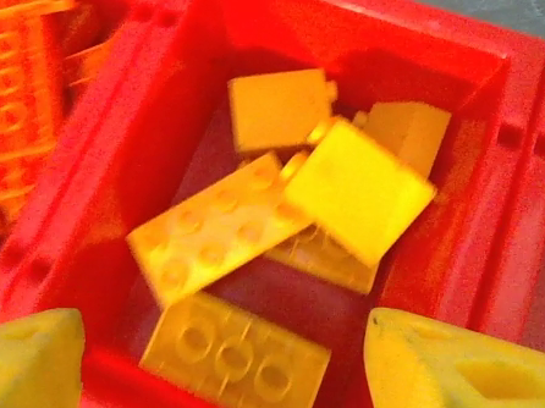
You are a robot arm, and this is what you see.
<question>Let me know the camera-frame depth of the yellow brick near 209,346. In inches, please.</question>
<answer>7.0 inches</answer>
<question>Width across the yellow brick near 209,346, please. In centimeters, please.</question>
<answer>3.4 centimeters</answer>
